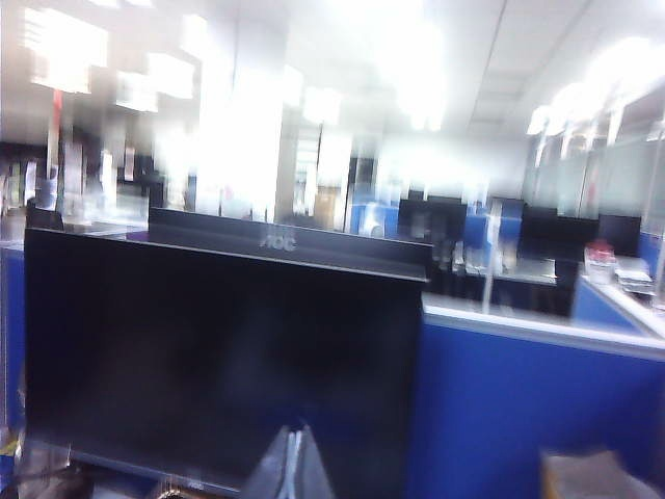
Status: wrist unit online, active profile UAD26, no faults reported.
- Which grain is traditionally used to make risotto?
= Rice
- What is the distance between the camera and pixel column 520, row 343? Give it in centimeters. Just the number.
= 72
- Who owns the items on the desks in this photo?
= The photo can't show who owns them.
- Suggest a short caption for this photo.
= Blurry view of an office with cubicles
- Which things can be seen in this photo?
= There are dark monitors, blue partitions, bright ceiling lights and part of a gripper.
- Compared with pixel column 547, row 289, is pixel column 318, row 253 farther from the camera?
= No.
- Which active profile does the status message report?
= UAD26
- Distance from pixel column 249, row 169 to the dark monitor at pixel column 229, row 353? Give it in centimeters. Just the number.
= 295
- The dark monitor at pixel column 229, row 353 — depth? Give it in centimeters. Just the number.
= 68
